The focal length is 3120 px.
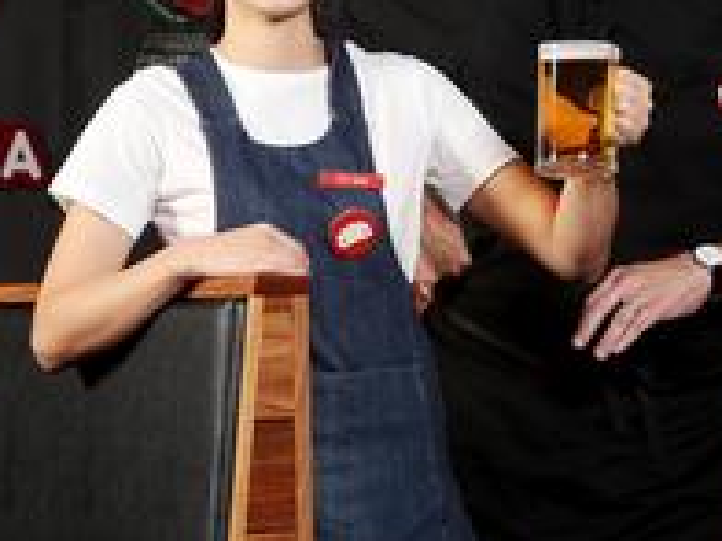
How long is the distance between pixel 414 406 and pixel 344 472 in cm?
11

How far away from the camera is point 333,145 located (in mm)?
3546

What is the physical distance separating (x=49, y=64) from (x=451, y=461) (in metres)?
5.61

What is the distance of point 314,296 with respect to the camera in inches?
142

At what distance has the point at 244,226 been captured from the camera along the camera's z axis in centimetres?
353

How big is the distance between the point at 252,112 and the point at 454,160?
28 cm

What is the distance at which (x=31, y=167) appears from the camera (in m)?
9.40

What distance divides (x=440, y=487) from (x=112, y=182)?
1.69ft

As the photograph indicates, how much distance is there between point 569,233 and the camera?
142 inches

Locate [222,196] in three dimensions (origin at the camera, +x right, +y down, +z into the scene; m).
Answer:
(-0.16, -0.08, 3.53)

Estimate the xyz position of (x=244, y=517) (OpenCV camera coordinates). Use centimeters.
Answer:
(-13, 28, 363)

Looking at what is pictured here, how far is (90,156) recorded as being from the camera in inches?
137

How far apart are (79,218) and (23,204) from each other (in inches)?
234

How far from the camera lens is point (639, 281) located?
3800 millimetres

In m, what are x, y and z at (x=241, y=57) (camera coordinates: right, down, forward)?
(-0.14, -0.24, 3.55)

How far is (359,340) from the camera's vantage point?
361 cm

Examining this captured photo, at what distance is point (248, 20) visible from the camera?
355 cm
